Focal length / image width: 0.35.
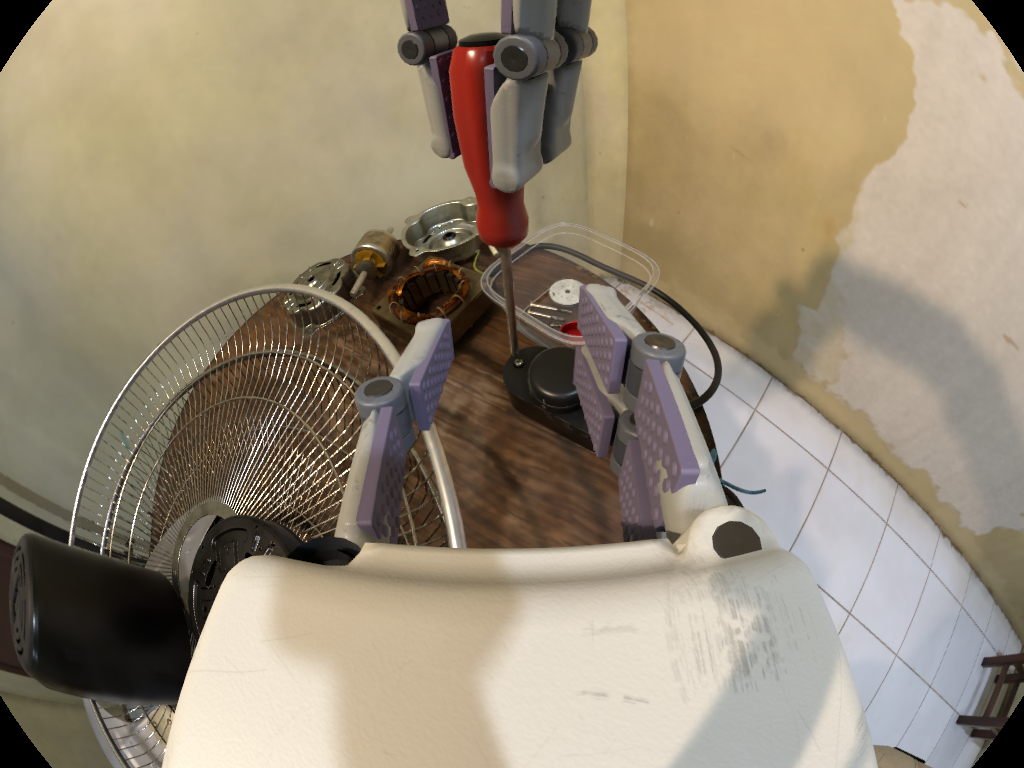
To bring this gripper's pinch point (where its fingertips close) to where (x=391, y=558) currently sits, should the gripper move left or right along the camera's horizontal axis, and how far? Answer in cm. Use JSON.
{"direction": "left", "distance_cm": 1.7}

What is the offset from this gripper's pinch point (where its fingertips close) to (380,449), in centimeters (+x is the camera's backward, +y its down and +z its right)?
(5.3, 2.4, -3.1)

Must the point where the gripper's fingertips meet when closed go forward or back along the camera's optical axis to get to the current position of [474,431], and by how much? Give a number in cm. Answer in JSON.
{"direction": "forward", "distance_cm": 17.0}

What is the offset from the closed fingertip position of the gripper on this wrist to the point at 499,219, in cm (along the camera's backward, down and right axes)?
(-2.1, -6.5, -0.7)

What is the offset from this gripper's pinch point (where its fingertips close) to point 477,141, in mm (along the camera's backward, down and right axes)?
(17, -81, -14)

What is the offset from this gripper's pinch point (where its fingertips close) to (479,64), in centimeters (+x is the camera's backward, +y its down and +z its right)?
(4.5, -9.5, -1.2)

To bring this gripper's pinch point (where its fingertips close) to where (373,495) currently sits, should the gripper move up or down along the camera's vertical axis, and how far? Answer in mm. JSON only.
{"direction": "down", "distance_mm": 32}

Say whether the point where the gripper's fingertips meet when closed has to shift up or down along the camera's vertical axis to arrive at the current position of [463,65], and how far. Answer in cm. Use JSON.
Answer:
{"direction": "up", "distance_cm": 9.7}

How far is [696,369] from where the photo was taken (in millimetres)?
965

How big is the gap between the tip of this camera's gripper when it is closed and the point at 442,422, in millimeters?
194

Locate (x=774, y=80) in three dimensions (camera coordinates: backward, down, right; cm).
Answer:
(-38.0, -58.1, 50.2)

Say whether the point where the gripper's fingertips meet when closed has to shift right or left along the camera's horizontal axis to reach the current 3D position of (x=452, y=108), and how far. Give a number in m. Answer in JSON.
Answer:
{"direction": "left", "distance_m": 0.024}

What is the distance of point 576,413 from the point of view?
10.33 inches

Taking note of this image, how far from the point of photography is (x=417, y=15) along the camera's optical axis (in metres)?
0.076

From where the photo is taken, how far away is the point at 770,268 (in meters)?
0.706

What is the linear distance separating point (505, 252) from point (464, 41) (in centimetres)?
11.0

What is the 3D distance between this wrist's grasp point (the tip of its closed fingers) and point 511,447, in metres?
0.169

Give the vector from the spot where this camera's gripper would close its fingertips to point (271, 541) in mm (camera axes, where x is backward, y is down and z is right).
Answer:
(-38, 103, -144)
